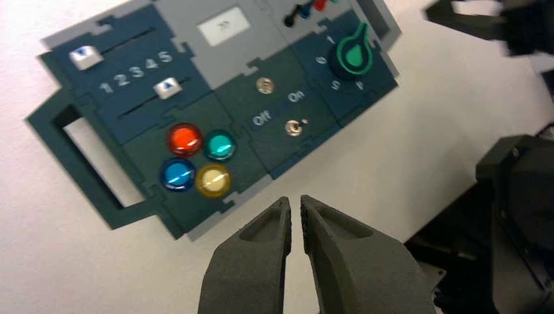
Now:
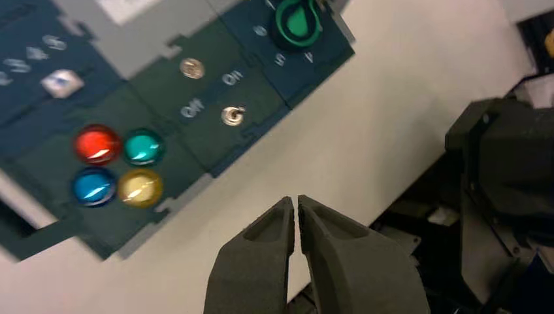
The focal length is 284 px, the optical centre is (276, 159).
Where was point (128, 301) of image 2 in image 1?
[176, 289]
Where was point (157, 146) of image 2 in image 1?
[231, 145]
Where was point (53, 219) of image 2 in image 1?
[143, 198]
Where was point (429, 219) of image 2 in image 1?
[458, 254]
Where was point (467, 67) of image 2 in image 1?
[495, 108]
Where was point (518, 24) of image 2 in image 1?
[542, 74]
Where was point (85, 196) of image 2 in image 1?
[170, 181]
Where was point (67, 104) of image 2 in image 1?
[166, 104]
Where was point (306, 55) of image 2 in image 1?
[357, 83]
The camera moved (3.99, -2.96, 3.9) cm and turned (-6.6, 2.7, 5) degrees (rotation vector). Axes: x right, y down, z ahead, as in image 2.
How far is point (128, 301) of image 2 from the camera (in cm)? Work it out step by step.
In image 1: (176, 289)
Lens distortion: small
Without the rotation = (176, 289) rotated by (6.6, -2.7, -5) degrees = (176, 261)
Parallax in x = 176 - 128 = 48 px
Pixels from centre = 176 - 276 = -100 px
Depth = (focal length * move right - pixels from centre * move ahead) / parallax = (284 * 3.99 - (-100) * 3.9) / 48 = (1133.16 - (-390)) / 48 = 1523.16 / 48 = 31.7 cm
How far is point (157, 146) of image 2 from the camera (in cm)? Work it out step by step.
In image 1: (231, 145)
Lens distortion: small
Without the rotation = (231, 145) rotated by (6.6, -2.7, -5) degrees = (214, 116)
Parallax in x = 214 - 157 = 57 px
Pixels from centre = 214 - 276 = -62 px
Depth = (focal length * move right - pixels from centre * move ahead) / parallax = (284 * 3.99 - (-62) * 3.9) / 57 = (1133.16 - (-241.8)) / 57 = 1374.96 / 57 = 24.1 cm
